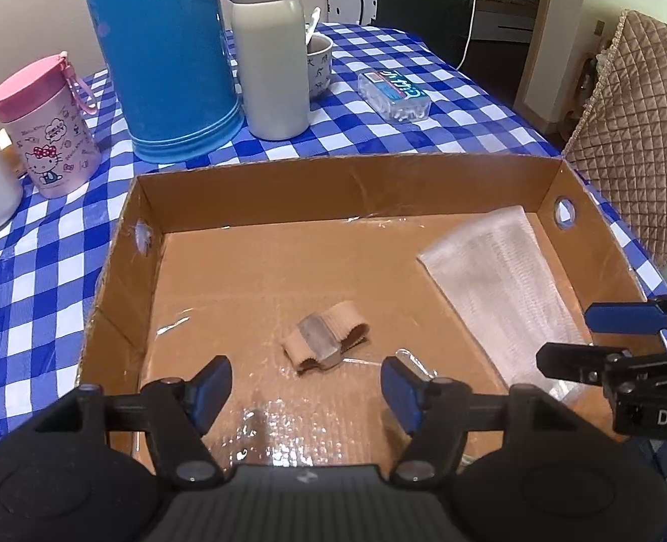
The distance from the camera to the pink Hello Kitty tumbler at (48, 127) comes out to 10.6 inches.
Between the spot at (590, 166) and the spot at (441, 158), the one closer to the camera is the spot at (441, 158).
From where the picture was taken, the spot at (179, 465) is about 2.3 inches away.
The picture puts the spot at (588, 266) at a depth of 9.6 inches.
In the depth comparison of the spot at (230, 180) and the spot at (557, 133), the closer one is the spot at (230, 180).
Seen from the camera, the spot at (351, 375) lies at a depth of 8.9 inches.
